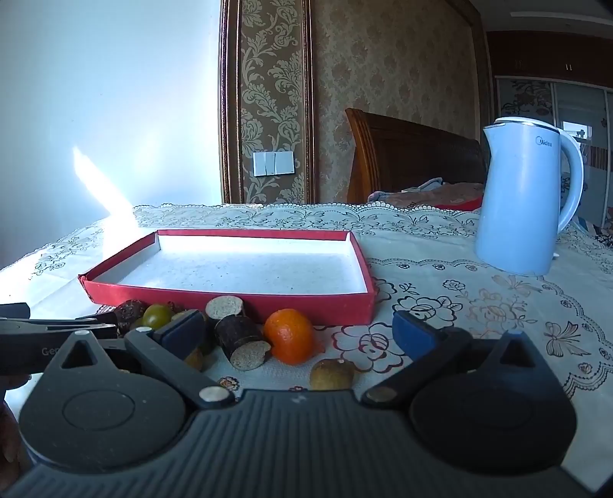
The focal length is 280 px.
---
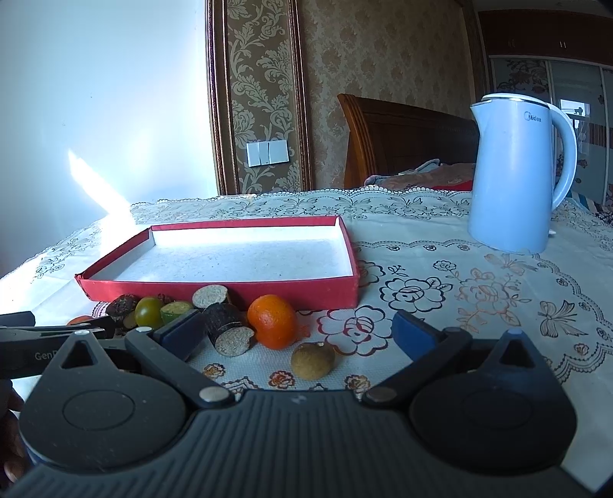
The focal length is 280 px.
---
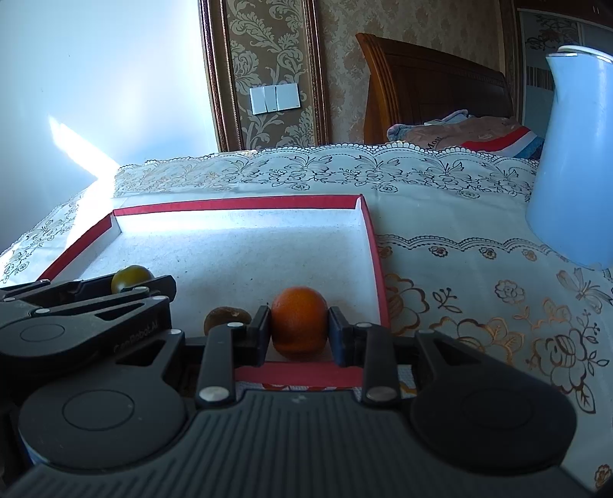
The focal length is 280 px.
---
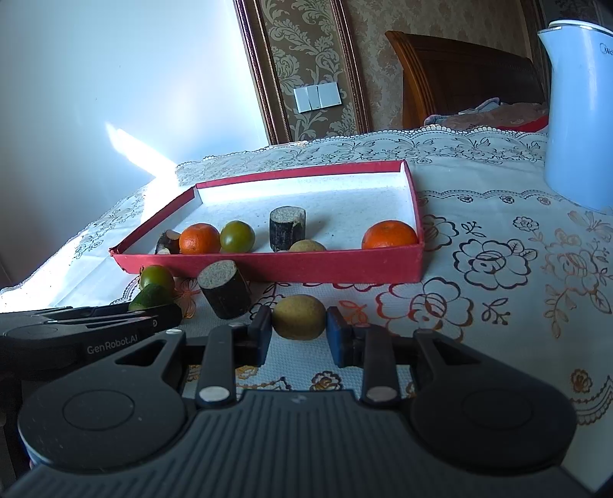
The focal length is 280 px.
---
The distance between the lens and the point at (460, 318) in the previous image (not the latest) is 17.5cm.
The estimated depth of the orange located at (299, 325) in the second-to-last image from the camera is 12.4cm.
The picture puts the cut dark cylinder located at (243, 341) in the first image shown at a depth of 19.1cm.
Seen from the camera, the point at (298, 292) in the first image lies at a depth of 31.1cm.
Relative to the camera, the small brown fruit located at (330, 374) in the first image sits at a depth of 17.2cm.
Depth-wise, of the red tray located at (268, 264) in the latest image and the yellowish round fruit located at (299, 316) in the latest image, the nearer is the yellowish round fruit.
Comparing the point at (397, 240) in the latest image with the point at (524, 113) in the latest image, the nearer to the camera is the point at (397, 240) in the latest image.
